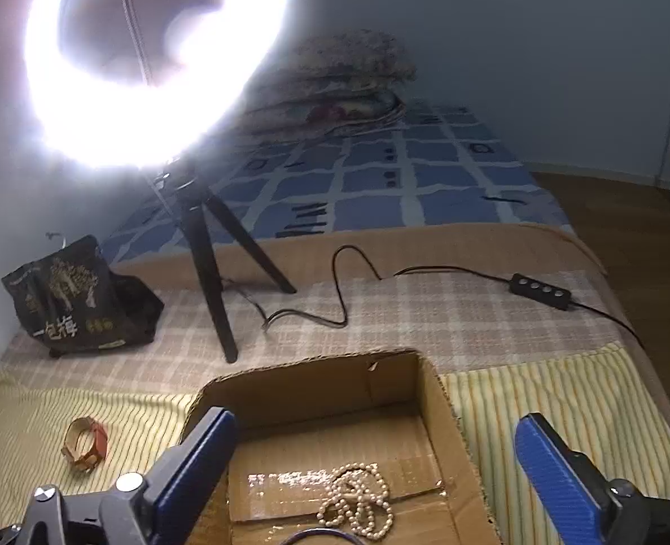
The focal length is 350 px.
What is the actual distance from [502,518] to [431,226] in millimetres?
384

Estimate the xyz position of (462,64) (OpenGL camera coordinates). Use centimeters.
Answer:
(49.6, 89.3, -120.0)

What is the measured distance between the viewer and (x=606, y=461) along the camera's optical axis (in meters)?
0.167

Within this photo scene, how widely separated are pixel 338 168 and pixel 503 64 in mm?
1033

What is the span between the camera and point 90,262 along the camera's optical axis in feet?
1.043

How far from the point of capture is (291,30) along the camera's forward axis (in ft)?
3.912

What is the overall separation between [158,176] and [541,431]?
347 millimetres

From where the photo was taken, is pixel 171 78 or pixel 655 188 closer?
pixel 171 78

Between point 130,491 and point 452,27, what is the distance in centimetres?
157.7

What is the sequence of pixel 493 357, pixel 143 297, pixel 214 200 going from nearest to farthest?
pixel 493 357 → pixel 214 200 → pixel 143 297

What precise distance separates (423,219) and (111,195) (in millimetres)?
800

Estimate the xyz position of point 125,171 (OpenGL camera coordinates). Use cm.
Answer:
(-60.0, 30.0, -83.1)

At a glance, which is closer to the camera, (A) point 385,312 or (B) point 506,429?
(B) point 506,429

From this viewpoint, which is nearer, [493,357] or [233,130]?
[493,357]

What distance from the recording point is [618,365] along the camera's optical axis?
8.83 inches

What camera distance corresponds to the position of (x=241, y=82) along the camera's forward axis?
234 mm

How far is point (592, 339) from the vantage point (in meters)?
0.264

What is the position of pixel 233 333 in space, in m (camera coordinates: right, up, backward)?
(-0.112, -0.064, -0.367)

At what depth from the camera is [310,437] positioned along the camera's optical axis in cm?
24.3

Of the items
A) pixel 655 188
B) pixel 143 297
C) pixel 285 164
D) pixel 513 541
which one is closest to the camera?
pixel 513 541

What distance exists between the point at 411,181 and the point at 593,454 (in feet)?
1.869

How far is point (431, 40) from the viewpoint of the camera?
45.59 inches

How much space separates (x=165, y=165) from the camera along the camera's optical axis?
28.9 centimetres
